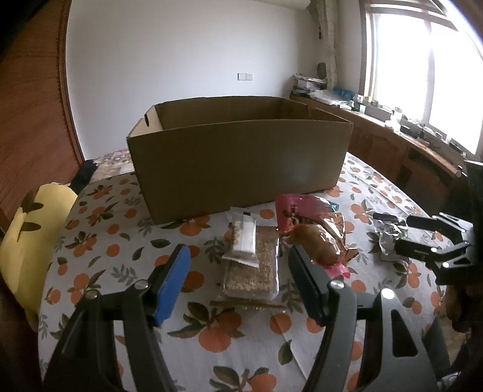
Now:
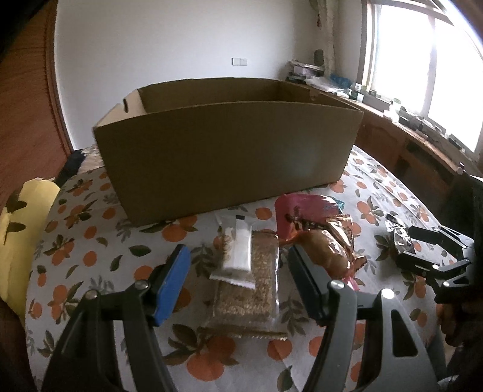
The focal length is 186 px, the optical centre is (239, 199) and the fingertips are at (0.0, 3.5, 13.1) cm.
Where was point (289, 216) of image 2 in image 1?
[287, 212]
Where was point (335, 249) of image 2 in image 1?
[326, 238]
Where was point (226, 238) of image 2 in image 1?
[235, 228]
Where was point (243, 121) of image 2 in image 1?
[248, 137]
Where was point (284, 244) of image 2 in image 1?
[283, 235]
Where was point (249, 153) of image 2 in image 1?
[253, 162]
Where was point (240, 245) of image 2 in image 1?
[247, 234]
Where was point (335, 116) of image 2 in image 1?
[329, 129]
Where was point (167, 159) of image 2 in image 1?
[188, 167]
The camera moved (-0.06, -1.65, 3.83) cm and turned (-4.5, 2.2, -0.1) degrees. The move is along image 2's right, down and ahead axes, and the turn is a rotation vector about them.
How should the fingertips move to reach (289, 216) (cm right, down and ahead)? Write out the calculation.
Same point in image 1: (287, 212)
Lens distortion: small
Without the rotation = (287, 212) rotated by (4.5, -2.2, 0.1) degrees = (279, 197)
Disparity in y = 197 − 216 = -19 px
Pixels from centre = 197 − 199 = -2 px
Depth = (focal length × move down − pixels from centre × move ahead) ÷ disparity = (186 × (-1.65) − (-2) × 3.83) ÷ (-19) = (-306.9 − (-7.66)) ÷ (-19) = -299.24 ÷ (-19) = 15.7 cm
Right of the camera = (x − centre x) × depth ÷ focal length = (289 − 239) × 15.7 ÷ 186 = 4.2 cm
Down from the camera = (y − centre y) × depth ÷ focal length = (216 − 199) × 15.7 ÷ 186 = 1.4 cm
From the fingertips = (right, down, depth) − fingertips = (4.2, 1.4, 15.7) − (0.0, 3.5, 13.1) = (4.2, -2.1, 2.6) cm
Between the fingers? no
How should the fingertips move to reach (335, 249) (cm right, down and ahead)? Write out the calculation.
Same point in image 1: (326, 238)
Lens distortion: too large to triangulate
Estimated depth ≈ 14.1 cm
Right of the camera ≈ 8.2 cm
Down from the camera ≈ 4.3 cm
From the fingertips = (right, down, depth) − fingertips = (8.2, 4.3, 14.1) − (0.0, 3.5, 13.1) = (8.2, 0.8, 1.0) cm
Between the fingers? no
